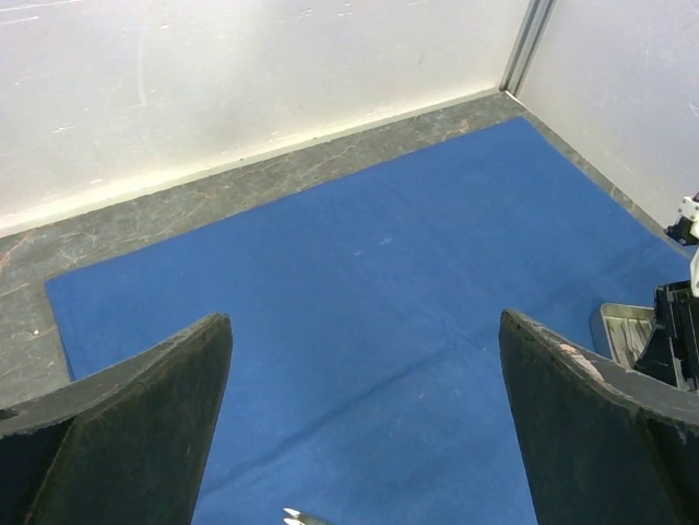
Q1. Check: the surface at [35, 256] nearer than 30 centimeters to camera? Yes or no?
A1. no

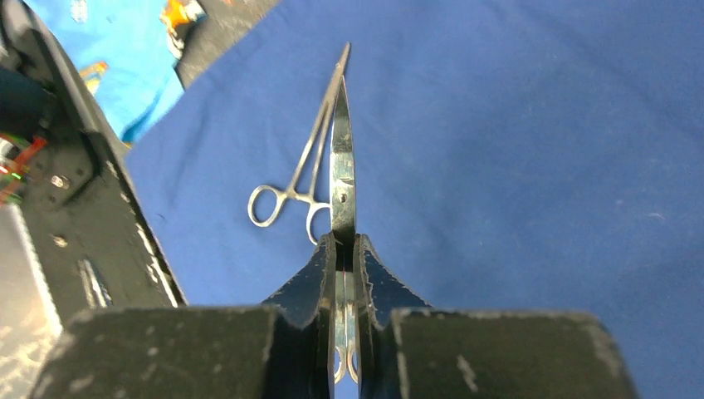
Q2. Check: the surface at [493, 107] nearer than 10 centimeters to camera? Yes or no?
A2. no

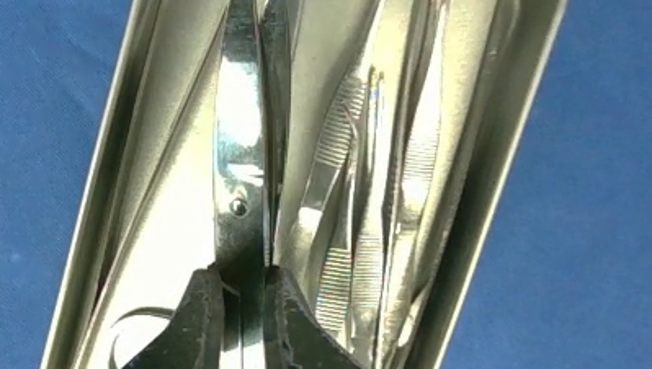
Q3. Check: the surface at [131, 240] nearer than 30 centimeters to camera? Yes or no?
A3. yes

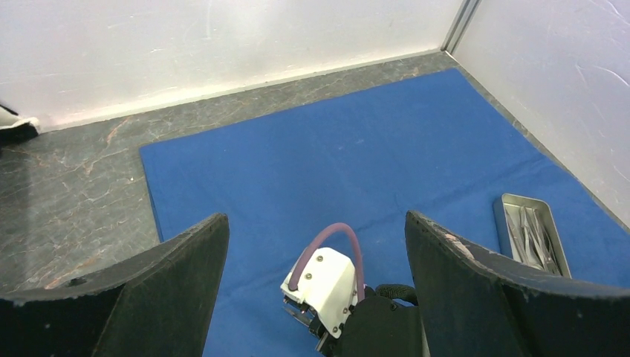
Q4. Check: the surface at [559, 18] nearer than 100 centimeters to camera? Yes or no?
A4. yes

